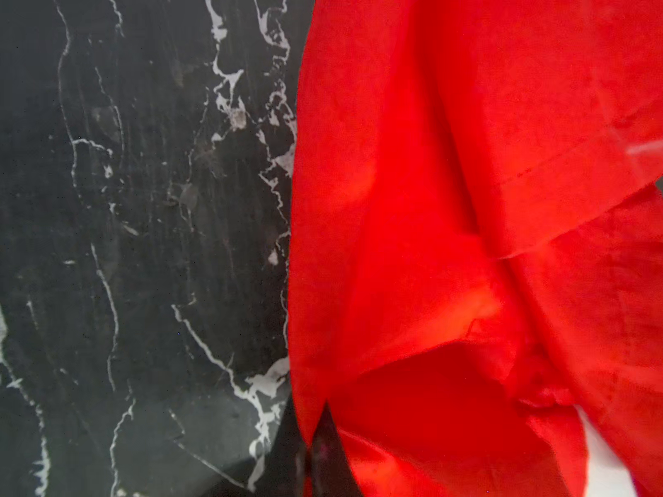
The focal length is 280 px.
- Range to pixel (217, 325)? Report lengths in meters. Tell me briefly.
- Relative to the camera, pixel (217, 325) sits at a depth of 0.109 meters.
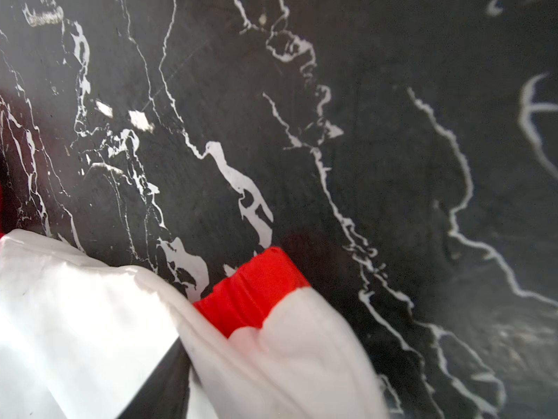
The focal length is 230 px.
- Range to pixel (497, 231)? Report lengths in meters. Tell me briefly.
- Relative to the camera, pixel (497, 231) sits at a depth of 0.072 meters.
